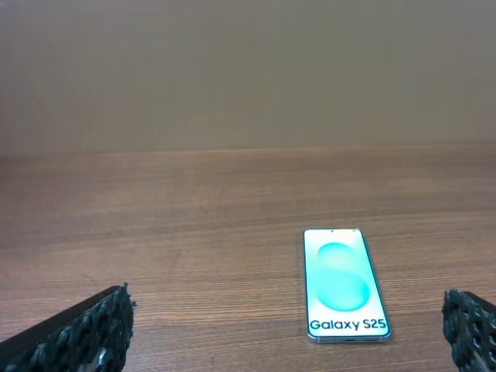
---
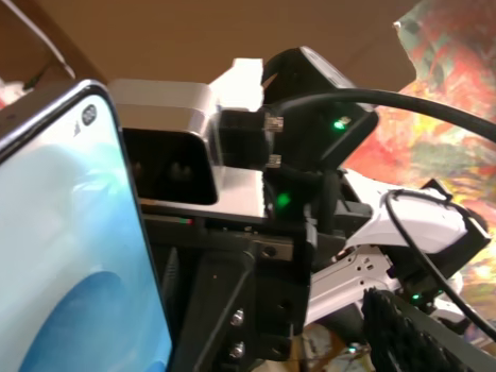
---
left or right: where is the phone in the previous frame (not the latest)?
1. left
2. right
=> 2.
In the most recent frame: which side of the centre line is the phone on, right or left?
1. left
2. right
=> 1.
